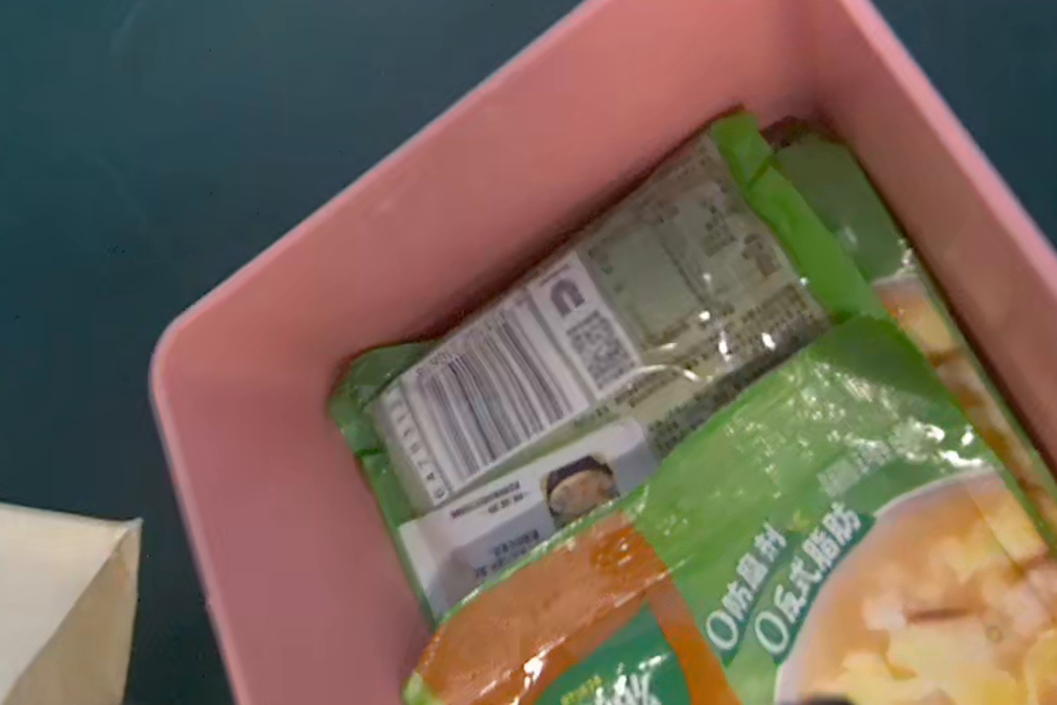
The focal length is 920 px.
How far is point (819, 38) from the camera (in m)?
0.180
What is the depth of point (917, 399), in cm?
17.9
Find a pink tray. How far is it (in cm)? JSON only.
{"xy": [737, 18], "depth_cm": 18.9}
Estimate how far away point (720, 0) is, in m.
0.185
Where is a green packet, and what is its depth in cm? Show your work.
Position in the image: (510, 421)
Endpoints: (378, 500), (815, 211)
Size in the image = sqrt((815 - 378)^2 + (500 - 211)^2) = 524 px
Physical size: about 12.1 cm
Depth = focal length * physical size / size in the image = 920 * 12.1 / 524 = 21.2 cm
